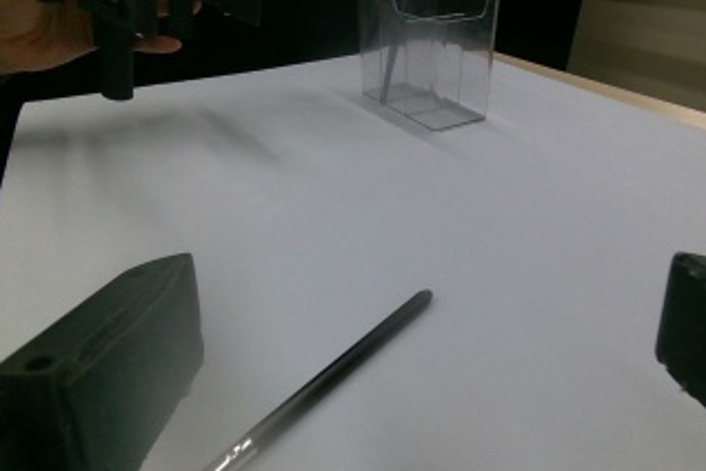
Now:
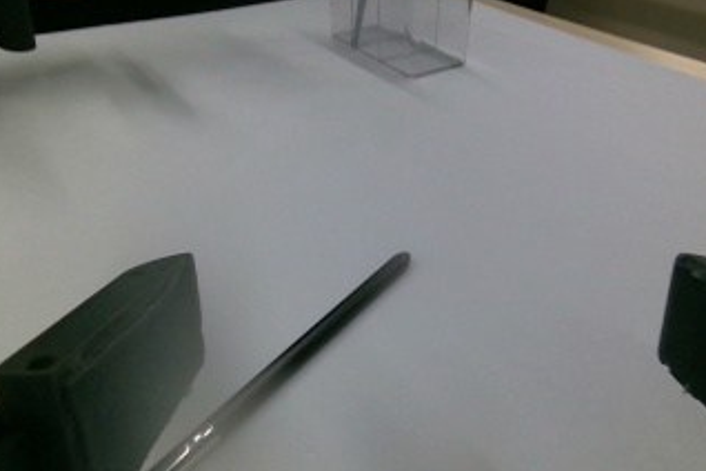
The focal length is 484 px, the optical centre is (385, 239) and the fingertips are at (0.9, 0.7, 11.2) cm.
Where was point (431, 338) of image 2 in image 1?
[450, 368]
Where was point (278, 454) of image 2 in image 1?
[309, 467]
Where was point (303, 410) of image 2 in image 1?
[331, 429]
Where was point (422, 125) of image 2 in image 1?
[445, 174]
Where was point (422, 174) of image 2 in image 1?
[444, 218]
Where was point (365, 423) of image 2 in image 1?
[387, 443]
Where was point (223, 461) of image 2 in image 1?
out of view
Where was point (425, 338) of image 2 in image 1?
[444, 368]
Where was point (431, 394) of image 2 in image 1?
[448, 418]
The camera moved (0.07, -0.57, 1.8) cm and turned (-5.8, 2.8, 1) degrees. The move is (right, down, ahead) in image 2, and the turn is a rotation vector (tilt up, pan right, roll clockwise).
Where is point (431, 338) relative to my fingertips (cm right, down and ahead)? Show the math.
Match in image 1: (450, 368)
Lens distortion: small
Corrected for the turn = (450, 368) rotated by (5.8, -2.8, -1) degrees = (427, 315)
Disparity in y = 315 - 338 = -23 px
Pixels from centre = 315 - 239 = 76 px
Depth = (focal length * move down - pixels from centre * move ahead) / disparity = (484 * (-0.57) - 76 * 1.8) / (-23) = (-275.88 - 136.8) / (-23) = -412.68 / (-23) = 17.9 cm
Right of the camera = (x - centre x) * depth / focal length = (431 - 385) * 17.9 / 484 = 1.7 cm
Down from the camera = (y - centre y) * depth / focal length = (338 - 239) * 17.9 / 484 = 3.7 cm
Offset = (right, down, depth) - fingertips = (1.7, 3.7, 17.9) - (0.9, 0.7, 11.2) = (0.8, 3.0, 6.7) cm
If I closed now, would that point be between the fingertips? no
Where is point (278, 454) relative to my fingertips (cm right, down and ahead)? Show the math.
Match in image 1: (309, 467)
Lens distortion: small
Corrected for the turn = (309, 467) rotated by (5.8, -2.8, -1) degrees = (292, 413)
Disparity in y = 413 - 454 = -41 px
Pixels from centre = 413 - 239 = 174 px
Depth = (focal length * move down - pixels from centre * move ahead) / disparity = (484 * (-0.57) - 174 * 1.8) / (-41) = (-275.88 - 313.2) / (-41) = -589.08 / (-41) = 14.4 cm
Right of the camera = (x - centre x) * depth / focal length = (278 - 385) * 14.4 / 484 = -3.2 cm
Down from the camera = (y - centre y) * depth / focal length = (454 - 239) * 14.4 / 484 = 6.4 cm
Offset = (right, down, depth) - fingertips = (-3.2, 6.4, 14.4) - (0.9, 0.7, 11.2) = (-4.1, 5.7, 3.2) cm
If I closed now, would that point be between the fingertips? no
